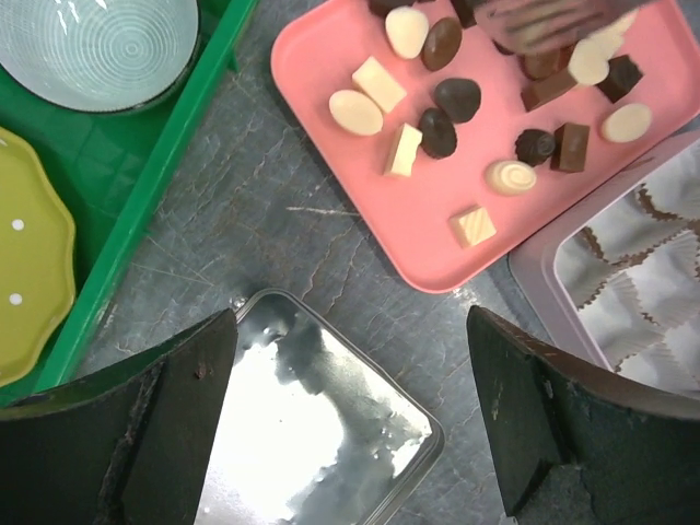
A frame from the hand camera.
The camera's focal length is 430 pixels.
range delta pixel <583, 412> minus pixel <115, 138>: -213 mm
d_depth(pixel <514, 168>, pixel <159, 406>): 226 mm
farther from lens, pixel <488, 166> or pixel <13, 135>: Pixel <488, 166>
